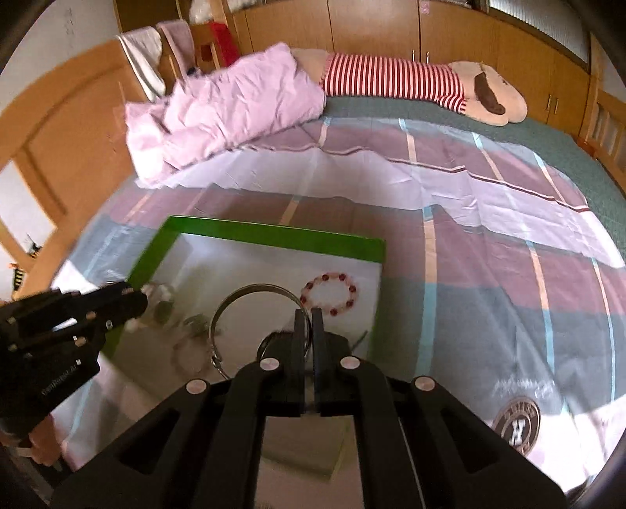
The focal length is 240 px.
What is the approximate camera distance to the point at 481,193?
1.106 feet

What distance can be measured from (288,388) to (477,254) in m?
0.282

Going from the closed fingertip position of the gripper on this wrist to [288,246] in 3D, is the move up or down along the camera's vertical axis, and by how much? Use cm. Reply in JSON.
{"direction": "up", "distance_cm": 4.5}

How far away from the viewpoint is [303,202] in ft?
1.216

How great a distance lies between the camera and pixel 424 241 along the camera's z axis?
0.955 feet

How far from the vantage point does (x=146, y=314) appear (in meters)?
0.222

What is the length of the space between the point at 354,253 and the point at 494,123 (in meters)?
0.763

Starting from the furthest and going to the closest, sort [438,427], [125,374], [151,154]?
[151,154] → [125,374] → [438,427]

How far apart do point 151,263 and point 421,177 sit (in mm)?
440

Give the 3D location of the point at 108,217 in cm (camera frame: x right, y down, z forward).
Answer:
(-50.7, -9.5, 44.4)

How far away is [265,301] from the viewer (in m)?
0.269

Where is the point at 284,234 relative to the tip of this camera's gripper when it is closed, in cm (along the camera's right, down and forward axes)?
(-2.7, -5.7, 11.7)

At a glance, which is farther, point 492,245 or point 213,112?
point 213,112

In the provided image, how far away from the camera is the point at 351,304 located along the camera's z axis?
0.826ft

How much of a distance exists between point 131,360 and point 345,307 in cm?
28.4

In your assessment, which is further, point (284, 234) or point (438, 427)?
point (284, 234)

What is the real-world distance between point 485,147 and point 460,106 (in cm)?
28.6

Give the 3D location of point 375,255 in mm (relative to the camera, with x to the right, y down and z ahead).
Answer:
(64, 1, 228)

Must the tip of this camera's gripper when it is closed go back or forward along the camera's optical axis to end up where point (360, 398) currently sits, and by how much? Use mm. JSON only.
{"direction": "back", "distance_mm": 66}

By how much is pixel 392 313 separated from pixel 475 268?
12.3 centimetres

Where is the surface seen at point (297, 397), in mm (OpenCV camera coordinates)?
(-4, 45, 67)

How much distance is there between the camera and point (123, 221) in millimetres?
428

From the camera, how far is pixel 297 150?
18.89 inches

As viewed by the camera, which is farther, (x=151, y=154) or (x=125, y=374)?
(x=151, y=154)

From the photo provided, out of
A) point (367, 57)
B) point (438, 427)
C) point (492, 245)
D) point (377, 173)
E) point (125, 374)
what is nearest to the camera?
point (438, 427)

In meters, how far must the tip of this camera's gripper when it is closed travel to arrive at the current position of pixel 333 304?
0.130

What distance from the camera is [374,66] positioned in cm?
65.0
